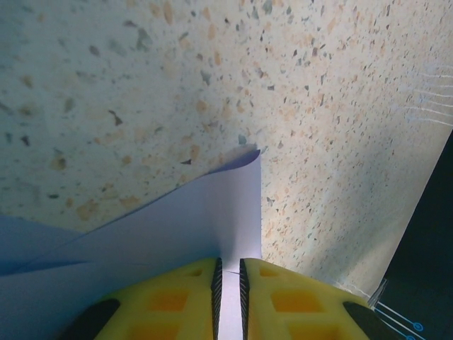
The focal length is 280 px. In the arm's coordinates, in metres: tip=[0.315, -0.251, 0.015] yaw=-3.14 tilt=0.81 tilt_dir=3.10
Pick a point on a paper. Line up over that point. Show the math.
Paper: at (177, 234)
Spot straight below the gripper: (222, 264)
Gap right in the picture ≈ -0.016 m
Gap up in the picture ≈ 0.024 m
Picture right, in the arm's axes = (cos(yaw), sin(yaw)) = (cos(-3.14), sin(-3.14)) = (-1.000, -0.002)
Picture up, in the arm's axes = (-sin(yaw), cos(yaw)) = (0.002, -1.000)
Move = gap right · picture right + gap up · picture up = -0.016 · (-1.000, -0.002) + 0.024 · (0.002, -1.000) = (0.016, -0.024) m
New position = tip + move = (0.315, -0.251) + (0.016, -0.024) = (0.331, -0.275) m
Distance to move = √(0.016² + (-0.024)²) = 0.029 m
Lined up already (within 0.02 m)? 0.029 ≥ 0.02, so no
